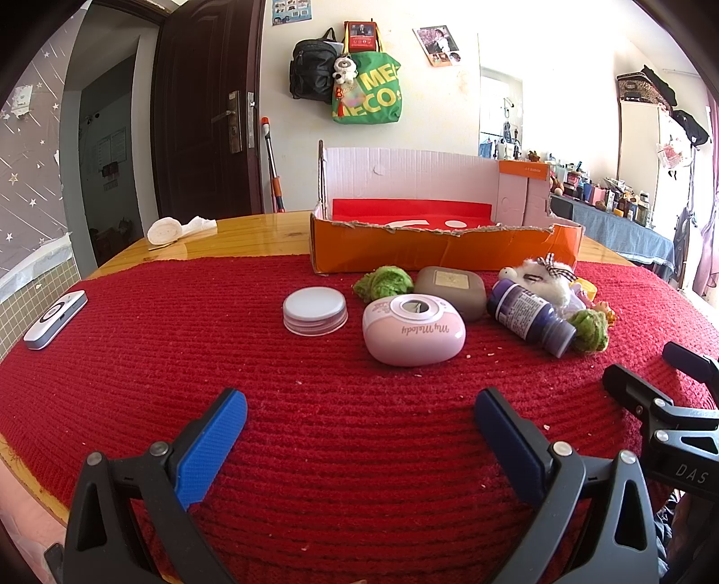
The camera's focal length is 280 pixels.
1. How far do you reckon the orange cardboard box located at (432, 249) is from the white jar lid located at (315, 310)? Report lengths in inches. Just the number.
4.1
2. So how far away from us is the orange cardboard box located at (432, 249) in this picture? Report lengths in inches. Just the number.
8.0
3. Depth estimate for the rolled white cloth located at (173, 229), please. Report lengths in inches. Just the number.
14.0
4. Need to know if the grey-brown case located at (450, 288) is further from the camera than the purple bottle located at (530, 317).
Yes
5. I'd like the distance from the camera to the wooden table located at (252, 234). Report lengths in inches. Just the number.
14.3
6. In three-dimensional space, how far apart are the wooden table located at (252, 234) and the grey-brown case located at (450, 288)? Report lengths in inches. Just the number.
12.1
